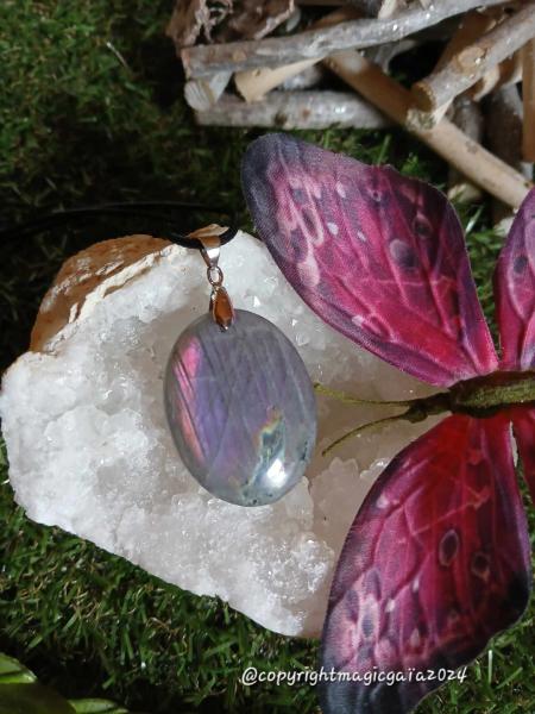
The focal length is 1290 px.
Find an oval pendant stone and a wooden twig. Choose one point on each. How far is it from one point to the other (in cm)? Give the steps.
Oval pendant stone: at (240, 409), depth ~ 20.8 cm
Wooden twig: at (295, 112), depth ~ 27.8 cm
Difference in the image plane ~ 6.2 cm
Depth difference = 27.8 - 20.8 = 7.0 cm
Straight-line distance = sqrt(difference in the image plane**2 + depth difference**2) = sqrt(6.2**2 + 7.0**2) = 9.4 cm
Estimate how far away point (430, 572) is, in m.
0.205
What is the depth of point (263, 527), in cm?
22.3
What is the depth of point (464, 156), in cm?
27.1
